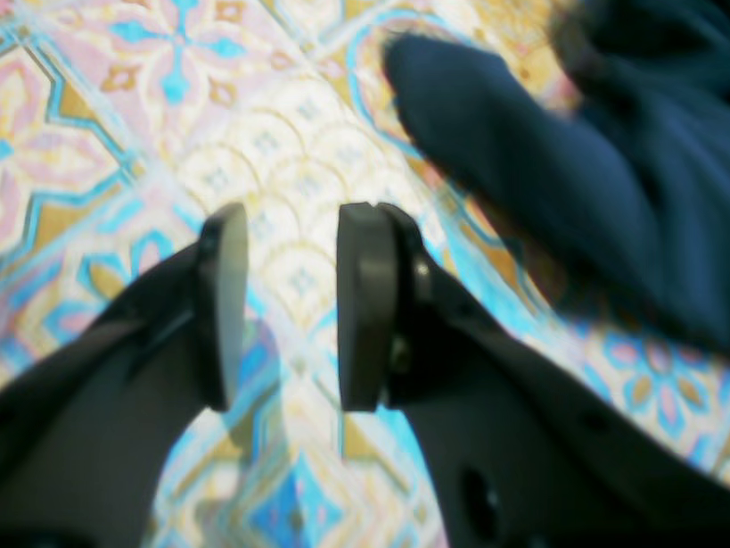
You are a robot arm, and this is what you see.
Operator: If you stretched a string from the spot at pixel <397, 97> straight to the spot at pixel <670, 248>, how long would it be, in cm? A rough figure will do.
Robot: about 14 cm
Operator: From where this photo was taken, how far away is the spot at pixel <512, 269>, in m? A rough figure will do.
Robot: about 0.24 m
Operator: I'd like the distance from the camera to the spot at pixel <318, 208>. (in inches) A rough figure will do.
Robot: about 8 in
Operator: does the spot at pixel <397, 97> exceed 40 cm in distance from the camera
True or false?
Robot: false
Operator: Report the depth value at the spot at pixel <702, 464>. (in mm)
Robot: about 252 mm
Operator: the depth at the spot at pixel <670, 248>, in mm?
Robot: about 239 mm
